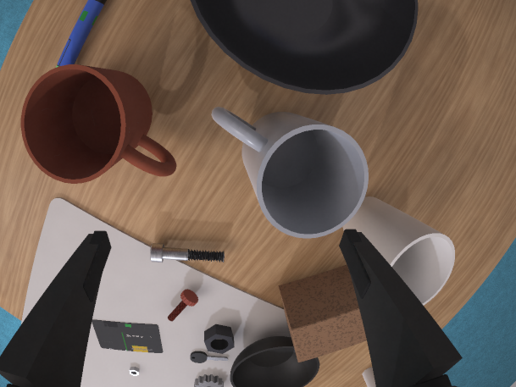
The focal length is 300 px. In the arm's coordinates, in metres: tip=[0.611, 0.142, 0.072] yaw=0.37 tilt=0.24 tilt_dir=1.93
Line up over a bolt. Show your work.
Bolt: at (182, 254)
Going straight down, the gripper lands at: (219, 151)
Error right in the image: about -0.035 m
Error up in the image: about -0.094 m
Image right, in the arm's axes = (cos(yaw), sin(yaw)) = (cos(0.37), sin(0.37)) = (0.932, 0.362)
Image up, in the arm's axes = (-sin(yaw), cos(yaw)) = (-0.362, 0.932)
Move = error right * image right + error up * image up = -0.035 * (0.932, 0.362) + (-0.094) * (-0.362, 0.932) = (0.001, -0.100) m
Target = tip + move = (0.611, 0.142) + (0.001, -0.100) = (0.612, 0.042) m
Length of the move = sqrt(0.001^2 + (-0.100)^2) = 0.100 m
Lined up already (within 0.02 m)? 0.100 >= 0.02, so no
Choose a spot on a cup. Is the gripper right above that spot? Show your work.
Cup: at (400, 234)
Going straight down, the gripper lands at: (219, 151)
Error right in the image: about 0.131 m
Error up in the image: about -0.039 m
Image right, in the arm's axes = (cos(yaw), sin(yaw)) = (cos(0.37), sin(0.37)) = (0.932, 0.362)
Image up, in the arm's axes = (-sin(yaw), cos(yaw)) = (-0.362, 0.932)
Move = error right * image right + error up * image up = 0.131 * (0.932, 0.362) + (-0.039) * (-0.362, 0.932) = (0.136, 0.011) m
Target = tip + move = (0.611, 0.142) + (0.136, 0.011) = (0.747, 0.153) m
Length of the move = sqrt(0.136^2 + 0.011^2) = 0.136 m
Lined up (within 0.02 m)? 0.136 >= 0.02, so no
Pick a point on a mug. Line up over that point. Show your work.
Mug: at (300, 171)
Going straight down, the gripper lands at: (219, 151)
Error right in the image: about 0.072 m
Error up in the image: about -0.016 m
Image right, in the arm's axes = (cos(yaw), sin(yaw)) = (cos(0.37), sin(0.37)) = (0.932, 0.362)
Image up, in the arm's axes = (-sin(yaw), cos(yaw)) = (-0.362, 0.932)
Move = error right * image right + error up * image up = 0.072 * (0.932, 0.362) + (-0.016) * (-0.362, 0.932) = (0.073, 0.011) m
Target = tip + move = (0.611, 0.142) + (0.073, 0.011) = (0.684, 0.153) m
Length of the move = sqrt(0.073^2 + 0.011^2) = 0.074 m
Lined up already (within 0.02 m)? 0.074 >= 0.02, so no
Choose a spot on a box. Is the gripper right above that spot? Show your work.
Box: at (322, 313)
Going straight down, the gripper lands at: (219, 151)
Error right in the image: about 0.093 m
Error up in the image: about -0.133 m
Image right, in the arm's axes = (cos(yaw), sin(yaw)) = (cos(0.37), sin(0.37)) = (0.932, 0.362)
Image up, in the arm's axes = (-sin(yaw), cos(yaw)) = (-0.362, 0.932)
Move = error right * image right + error up * image up = 0.093 * (0.932, 0.362) + (-0.133) * (-0.362, 0.932) = (0.135, -0.090) m
Target = tip + move = (0.611, 0.142) + (0.135, -0.090) = (0.746, 0.052) m
Length of the move = sqrt(0.135^2 + (-0.090)^2) = 0.162 m
Lined up (within 0.02 m)? 0.162 >= 0.02, so no
